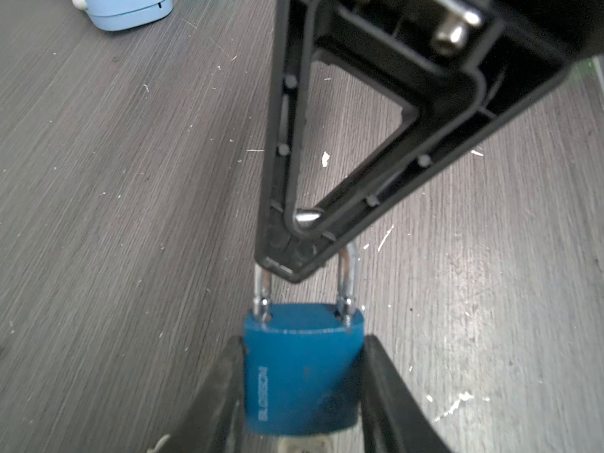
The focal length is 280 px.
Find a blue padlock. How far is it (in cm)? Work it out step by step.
Position in the image: (302, 339)
Endpoints: (243, 340), (363, 339)
Size in pixels = √((363 - 243)² + (340 - 339)²) = 120 px
Real size ≈ 3.7 cm
Depth = focal length × real size / size in pixels = 280 × 3.7 / 120 = 8.6 cm
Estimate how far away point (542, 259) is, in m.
0.180
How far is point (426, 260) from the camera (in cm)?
18.5
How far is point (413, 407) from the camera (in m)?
0.065
